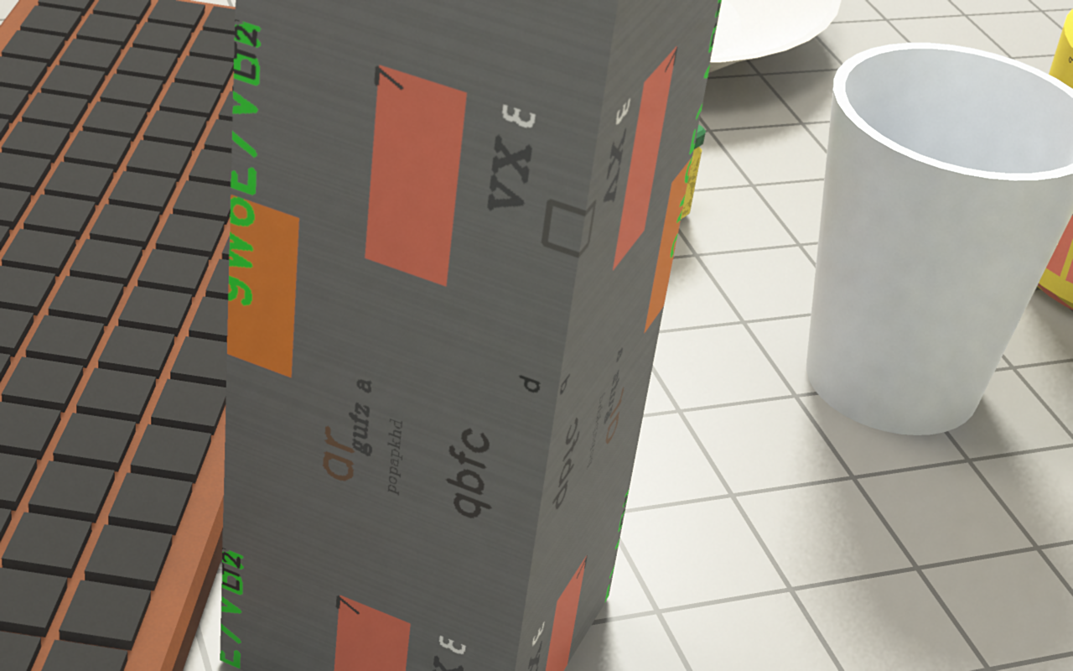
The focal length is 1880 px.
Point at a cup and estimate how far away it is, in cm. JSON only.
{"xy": [933, 228], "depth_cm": 48.0}
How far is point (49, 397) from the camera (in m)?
0.471
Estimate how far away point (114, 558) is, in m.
0.428
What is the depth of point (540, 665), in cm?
41.2
